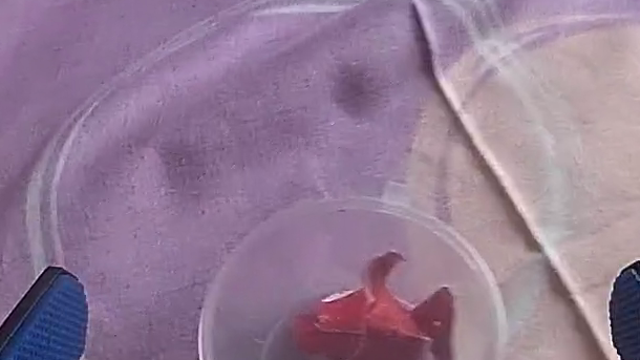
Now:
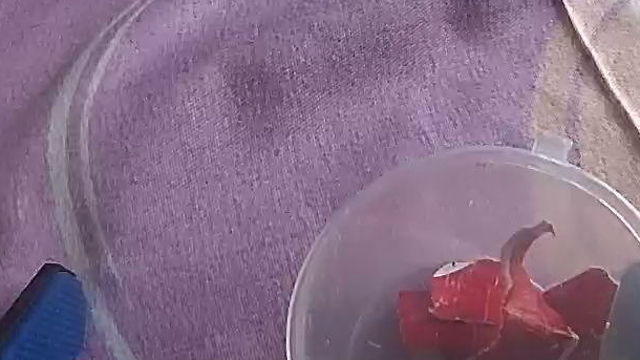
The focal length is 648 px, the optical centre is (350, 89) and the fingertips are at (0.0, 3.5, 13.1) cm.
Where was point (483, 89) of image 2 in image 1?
[368, 153]
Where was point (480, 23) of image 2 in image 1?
[364, 100]
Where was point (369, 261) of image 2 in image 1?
[272, 292]
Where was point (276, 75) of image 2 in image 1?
[200, 152]
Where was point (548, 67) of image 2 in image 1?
[423, 132]
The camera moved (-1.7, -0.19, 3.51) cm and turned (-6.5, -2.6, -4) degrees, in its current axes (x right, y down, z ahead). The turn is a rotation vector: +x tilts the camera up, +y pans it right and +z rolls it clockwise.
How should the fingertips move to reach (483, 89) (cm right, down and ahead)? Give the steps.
In image 1: (368, 153)
Lens distortion: small
Corrected for the turn = (368, 153) rotated by (6.5, 2.6, 4) degrees = (395, 82)
Parallax in x = 395 - 483 = -88 px
Pixels from centre = 395 - 350 = 45 px
Depth = (focal length × move right - pixels from centre × move ahead) / parallax = (648 × (-1.7) - 45 × 3.51) / (-88) = (-1101.6 - 157.95) / (-88) = -1259.55 / (-88) = 14.3 cm
Right of the camera = (x - centre x) × depth / focal length = (483 - 350) × 14.3 / 648 = 2.9 cm
Down from the camera = (y - centre y) × depth / focal length = (89 - 89) × 14.3 / 648 = 0.0 cm
From the fingertips = (right, down, depth) - fingertips = (2.9, 0.0, 14.3) - (0.0, 3.5, 13.1) = (2.9, -3.5, 1.2) cm
Between the fingers? no
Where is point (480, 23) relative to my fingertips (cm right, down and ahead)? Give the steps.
In image 1: (364, 100)
Lens distortion: small
Corrected for the turn = (364, 100) rotated by (6.5, 2.6, 4) degrees = (395, 28)
Parallax in x = 395 - 480 = -85 px
Pixels from centre = 395 - 350 = 45 px
Depth = (focal length × move right - pixels from centre × move ahead) / parallax = (648 × (-1.7) - 45 × 3.51) / (-85) = (-1101.6 - 157.95) / (-85) = -1259.55 / (-85) = 14.8 cm
Right of the camera = (x - centre x) × depth / focal length = (480 - 350) × 14.8 / 648 = 3.0 cm
Down from the camera = (y - centre y) × depth / focal length = (23 - 89) × 14.8 / 648 = -1.5 cm
From the fingertips = (right, down, depth) - fingertips = (3.0, -1.5, 14.8) - (0.0, 3.5, 13.1) = (3.0, -5.0, 1.7) cm
Between the fingers? no
